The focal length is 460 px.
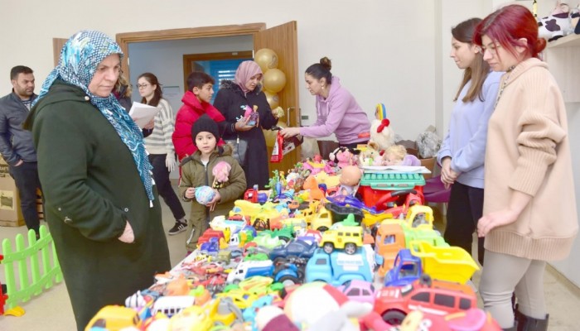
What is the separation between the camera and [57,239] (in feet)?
5.04

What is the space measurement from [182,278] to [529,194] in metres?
1.02

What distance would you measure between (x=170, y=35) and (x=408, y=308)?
17.0 feet

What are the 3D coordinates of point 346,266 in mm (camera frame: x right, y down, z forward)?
(157, 281, 1270)

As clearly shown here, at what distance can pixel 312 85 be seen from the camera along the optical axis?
3332 millimetres

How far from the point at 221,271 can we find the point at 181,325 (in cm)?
42

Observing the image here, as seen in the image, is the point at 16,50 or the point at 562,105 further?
the point at 16,50

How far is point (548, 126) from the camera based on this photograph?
129 cm

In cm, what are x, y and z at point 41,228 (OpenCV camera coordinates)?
(-170, 43, 313)

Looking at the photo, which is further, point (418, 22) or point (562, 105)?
point (418, 22)

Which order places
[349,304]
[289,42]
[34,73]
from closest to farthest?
[349,304]
[289,42]
[34,73]

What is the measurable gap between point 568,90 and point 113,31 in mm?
5054

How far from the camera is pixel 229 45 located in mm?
7523

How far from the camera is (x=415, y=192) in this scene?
207 centimetres

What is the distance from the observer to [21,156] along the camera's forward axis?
3.86 metres

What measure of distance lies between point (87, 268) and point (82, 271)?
0.7 inches

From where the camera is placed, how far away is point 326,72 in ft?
10.9

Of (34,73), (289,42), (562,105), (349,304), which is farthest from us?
(34,73)

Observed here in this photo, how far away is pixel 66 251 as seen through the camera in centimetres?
153

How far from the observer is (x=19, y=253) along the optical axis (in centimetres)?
293

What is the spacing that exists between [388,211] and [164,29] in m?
4.59

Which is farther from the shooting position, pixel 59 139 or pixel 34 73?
pixel 34 73

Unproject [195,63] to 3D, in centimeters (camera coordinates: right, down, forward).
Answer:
(-164, -176, 789)
